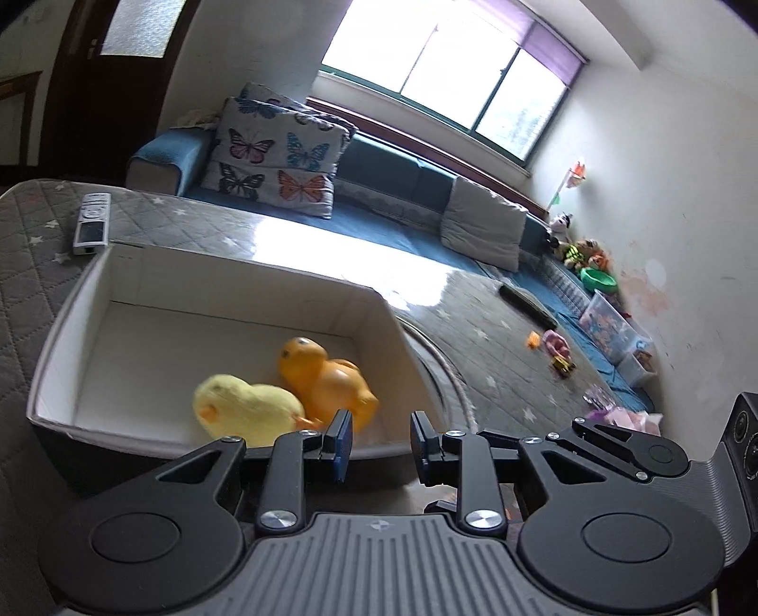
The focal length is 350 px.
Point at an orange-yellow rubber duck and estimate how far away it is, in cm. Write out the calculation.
Pixel: (327, 385)
Endpoints: (278, 361), (372, 415)
Size in pixels = √((372 − 278)² + (415 − 361)²) = 108 px
Actual size ≈ 8.9 cm
Distance from the camera = focal length × actual size / size in pixels = 350 × 8.9 / 108 = 28.8 cm
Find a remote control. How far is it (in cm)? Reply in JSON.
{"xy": [90, 238], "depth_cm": 29.9}
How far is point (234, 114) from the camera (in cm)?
122.8
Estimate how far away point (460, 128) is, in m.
2.45
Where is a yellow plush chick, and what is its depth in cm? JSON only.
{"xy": [259, 413], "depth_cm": 21.4}
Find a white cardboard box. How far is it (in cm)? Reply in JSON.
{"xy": [151, 319], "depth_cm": 27.9}
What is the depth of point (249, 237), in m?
0.48
